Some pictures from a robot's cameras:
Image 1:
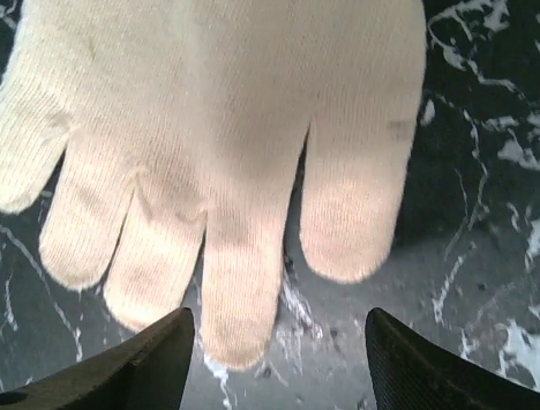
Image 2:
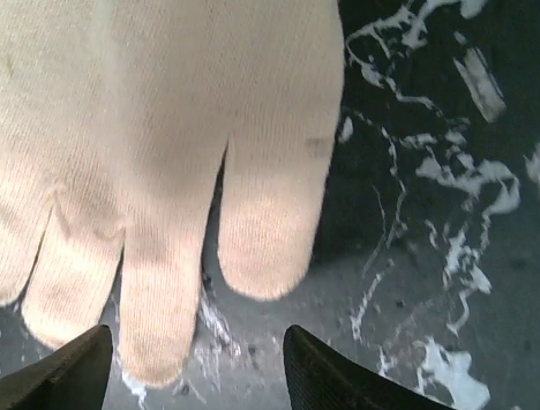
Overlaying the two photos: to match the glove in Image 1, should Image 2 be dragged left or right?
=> right
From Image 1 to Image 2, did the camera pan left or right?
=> right
